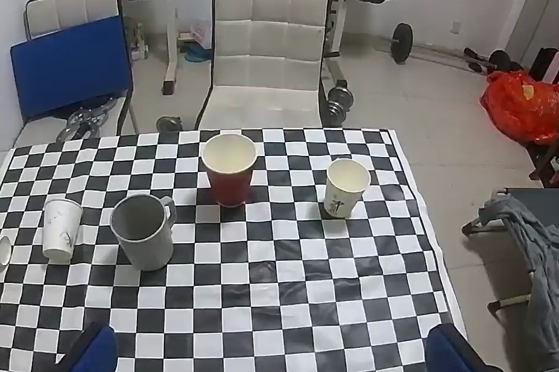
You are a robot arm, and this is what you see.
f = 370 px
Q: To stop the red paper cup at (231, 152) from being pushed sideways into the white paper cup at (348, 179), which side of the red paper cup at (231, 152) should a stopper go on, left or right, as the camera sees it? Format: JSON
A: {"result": "right"}
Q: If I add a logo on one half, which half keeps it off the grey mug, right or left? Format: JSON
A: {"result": "right"}
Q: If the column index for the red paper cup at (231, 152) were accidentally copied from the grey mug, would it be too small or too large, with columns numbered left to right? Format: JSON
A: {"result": "too small"}
